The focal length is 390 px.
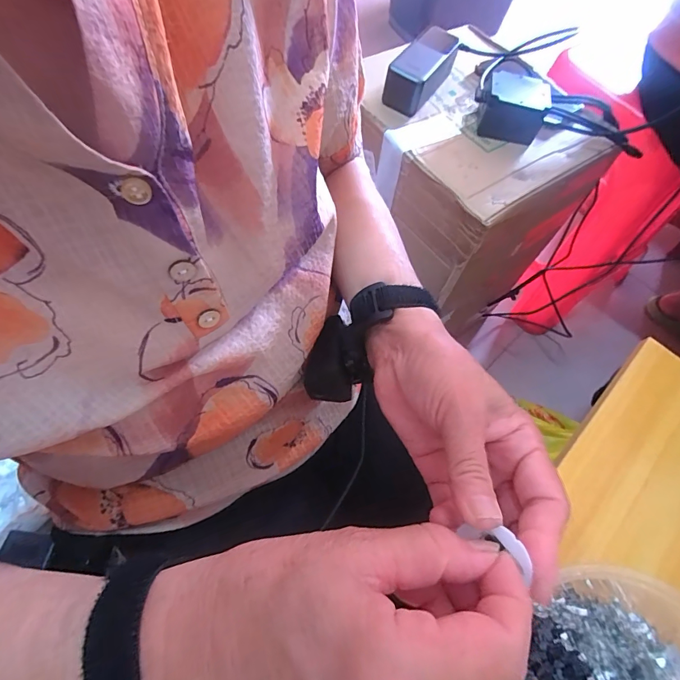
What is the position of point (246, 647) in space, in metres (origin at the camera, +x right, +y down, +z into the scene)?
(-0.030, 0.099, 0.127)

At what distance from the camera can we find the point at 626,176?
650 mm

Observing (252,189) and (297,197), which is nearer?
(252,189)

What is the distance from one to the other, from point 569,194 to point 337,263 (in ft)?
1.578

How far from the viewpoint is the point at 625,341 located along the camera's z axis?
95.9cm

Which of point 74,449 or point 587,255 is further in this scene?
point 587,255

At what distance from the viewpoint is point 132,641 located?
138mm

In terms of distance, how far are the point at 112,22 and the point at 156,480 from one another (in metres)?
0.265

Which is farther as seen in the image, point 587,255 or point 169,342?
point 587,255

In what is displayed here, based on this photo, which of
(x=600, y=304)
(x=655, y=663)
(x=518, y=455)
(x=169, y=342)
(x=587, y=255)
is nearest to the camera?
(x=518, y=455)

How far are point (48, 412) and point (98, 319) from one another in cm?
5.3

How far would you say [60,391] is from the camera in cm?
20.0

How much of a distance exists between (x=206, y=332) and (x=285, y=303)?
0.195 feet

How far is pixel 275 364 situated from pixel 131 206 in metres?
0.133

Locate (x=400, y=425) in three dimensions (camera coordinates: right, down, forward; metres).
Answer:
(0.036, 0.051, 0.236)

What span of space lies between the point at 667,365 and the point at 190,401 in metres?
0.424

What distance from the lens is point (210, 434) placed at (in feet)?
0.819

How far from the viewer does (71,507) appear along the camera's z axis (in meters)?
0.286

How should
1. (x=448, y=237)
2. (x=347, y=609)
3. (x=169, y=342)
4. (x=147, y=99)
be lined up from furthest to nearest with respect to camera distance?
(x=448, y=237) > (x=169, y=342) > (x=147, y=99) > (x=347, y=609)

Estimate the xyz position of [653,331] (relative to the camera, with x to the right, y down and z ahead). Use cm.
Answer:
(76.6, -2.0, 96.2)

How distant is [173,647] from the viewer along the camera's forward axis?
136mm

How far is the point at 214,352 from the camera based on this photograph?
0.773 ft

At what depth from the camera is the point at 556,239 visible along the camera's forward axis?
76.4 centimetres
